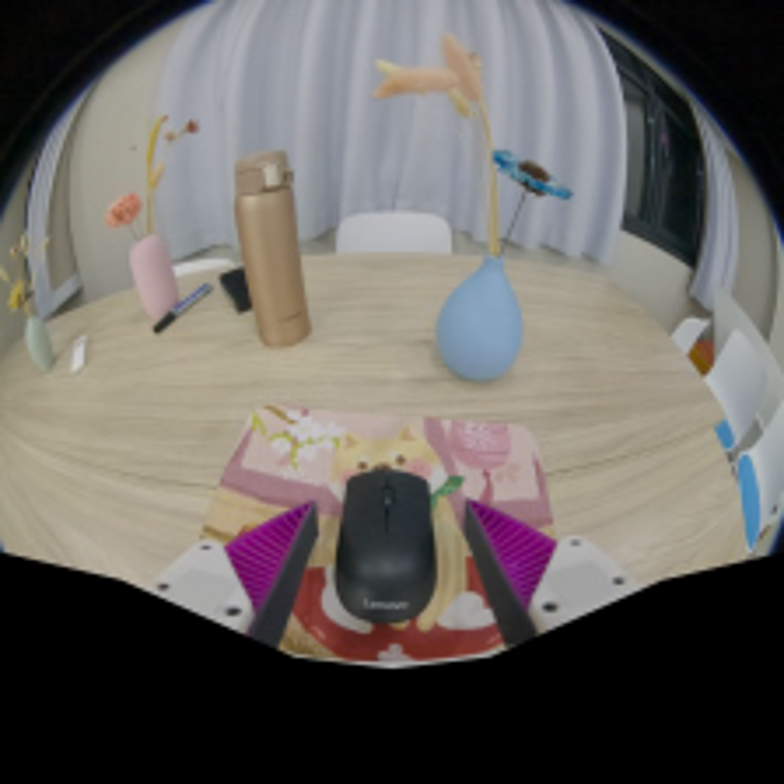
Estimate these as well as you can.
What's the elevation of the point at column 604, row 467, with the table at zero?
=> Its height is 0 millimeters.
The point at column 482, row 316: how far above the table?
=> Its height is 79 millimeters.
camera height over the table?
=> It's 206 millimeters up.
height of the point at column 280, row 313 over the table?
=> It's 44 millimeters up.
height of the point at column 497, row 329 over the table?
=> It's 71 millimeters up.
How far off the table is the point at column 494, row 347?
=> Its height is 55 millimeters.
